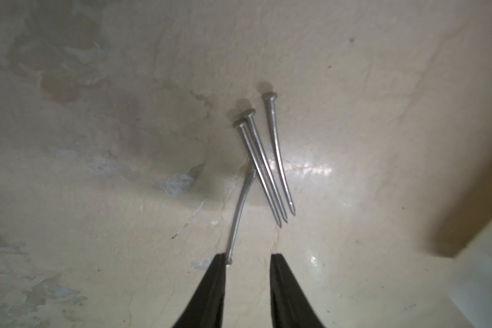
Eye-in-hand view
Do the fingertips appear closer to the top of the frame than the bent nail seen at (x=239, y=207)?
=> no
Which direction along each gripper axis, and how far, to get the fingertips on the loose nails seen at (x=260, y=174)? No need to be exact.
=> right: 0cm; up: 4cm; forward: 3cm
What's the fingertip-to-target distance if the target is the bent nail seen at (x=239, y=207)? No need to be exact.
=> 3cm
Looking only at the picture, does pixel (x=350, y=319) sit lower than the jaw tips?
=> yes
